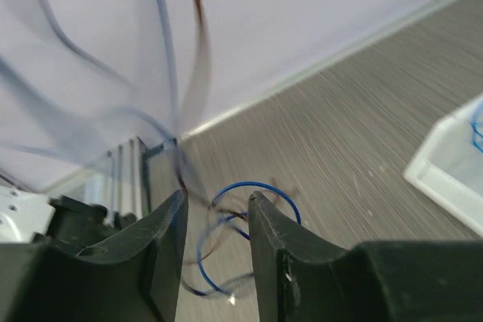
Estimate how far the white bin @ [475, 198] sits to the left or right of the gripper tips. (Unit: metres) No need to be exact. Approximately 0.23 m to the right.
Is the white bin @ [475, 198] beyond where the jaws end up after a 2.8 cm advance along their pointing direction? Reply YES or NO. YES
